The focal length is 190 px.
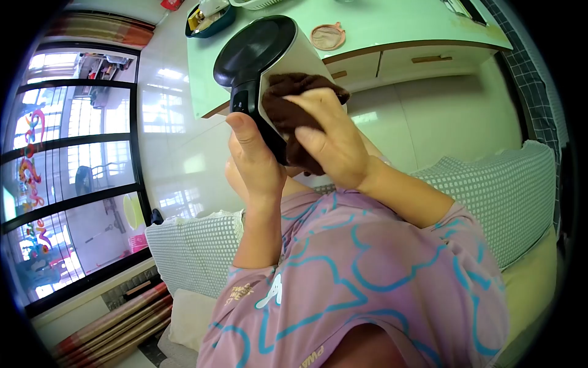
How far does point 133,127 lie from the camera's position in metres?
1.346

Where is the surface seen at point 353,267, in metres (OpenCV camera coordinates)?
(0.082, 0.094, 0.205)

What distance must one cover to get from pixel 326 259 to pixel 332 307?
0.073 metres

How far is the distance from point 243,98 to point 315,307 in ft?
0.766

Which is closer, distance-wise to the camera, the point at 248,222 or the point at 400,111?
the point at 248,222

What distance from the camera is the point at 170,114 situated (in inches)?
138.68

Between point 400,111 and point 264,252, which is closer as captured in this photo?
point 264,252

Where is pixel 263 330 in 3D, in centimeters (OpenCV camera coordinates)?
(-2.6, 16.3, 17.4)

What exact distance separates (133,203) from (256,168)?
1953mm

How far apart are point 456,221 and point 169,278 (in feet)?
4.384

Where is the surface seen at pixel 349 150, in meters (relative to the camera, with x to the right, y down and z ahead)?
(0.066, -0.041, 0.186)

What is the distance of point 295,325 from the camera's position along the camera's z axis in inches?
6.56

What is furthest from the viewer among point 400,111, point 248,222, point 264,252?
point 400,111

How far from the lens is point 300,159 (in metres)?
0.216

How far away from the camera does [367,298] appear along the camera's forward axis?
0.540 ft

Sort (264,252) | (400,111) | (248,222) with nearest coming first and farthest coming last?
(248,222) → (264,252) → (400,111)

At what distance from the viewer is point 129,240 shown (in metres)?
1.608

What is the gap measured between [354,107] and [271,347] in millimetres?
907

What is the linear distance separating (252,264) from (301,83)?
285 mm

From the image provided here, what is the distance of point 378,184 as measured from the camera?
0.227 metres

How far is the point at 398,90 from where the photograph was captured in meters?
0.680

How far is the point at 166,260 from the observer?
88.6 centimetres
